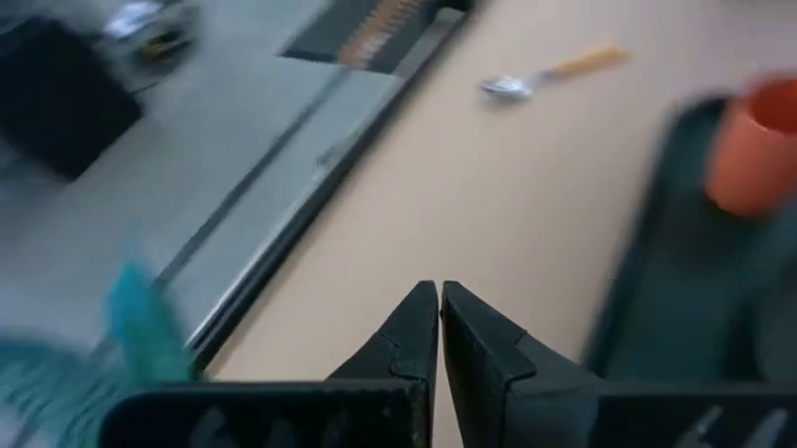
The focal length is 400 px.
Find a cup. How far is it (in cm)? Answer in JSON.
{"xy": [751, 176], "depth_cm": 31.2}
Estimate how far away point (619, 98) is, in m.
0.445
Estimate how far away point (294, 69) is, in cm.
234.0
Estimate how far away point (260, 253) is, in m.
0.433
